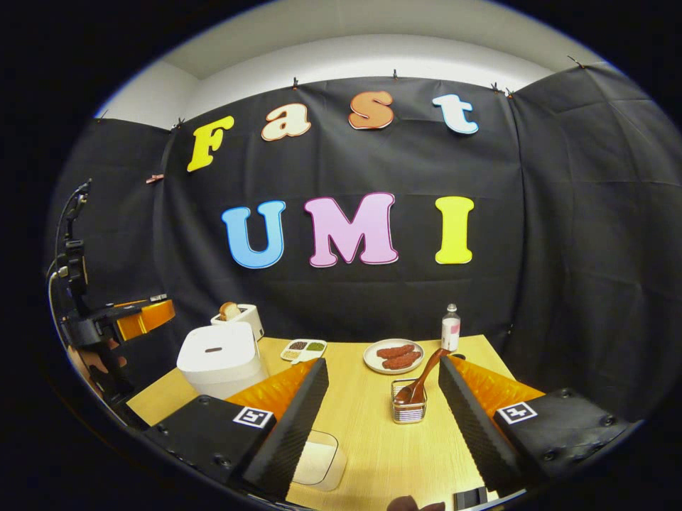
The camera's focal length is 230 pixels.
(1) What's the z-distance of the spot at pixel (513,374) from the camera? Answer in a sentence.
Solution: Measured from the camera, the spot at pixel (513,374) is 0.710 m away.
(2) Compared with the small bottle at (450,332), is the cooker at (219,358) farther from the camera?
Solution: no
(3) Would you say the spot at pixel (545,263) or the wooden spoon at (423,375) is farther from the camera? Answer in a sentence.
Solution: Looking at the spot at pixel (545,263) and the wooden spoon at (423,375), the one further back is the spot at pixel (545,263).
